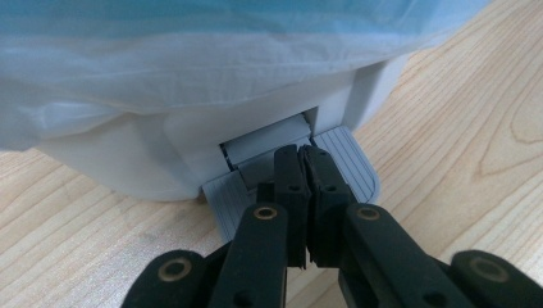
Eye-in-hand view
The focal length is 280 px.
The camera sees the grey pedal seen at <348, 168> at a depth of 117mm.
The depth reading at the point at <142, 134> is 73mm.
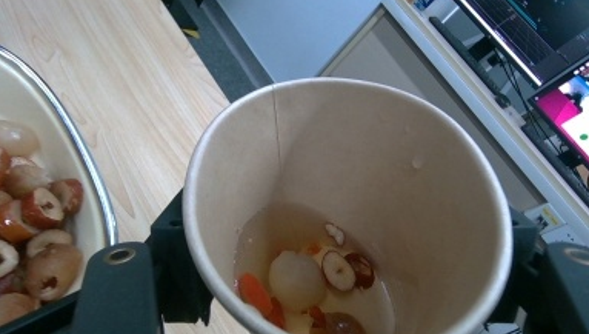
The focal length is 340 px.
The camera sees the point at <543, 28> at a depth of 1306mm.
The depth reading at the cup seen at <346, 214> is 130mm.
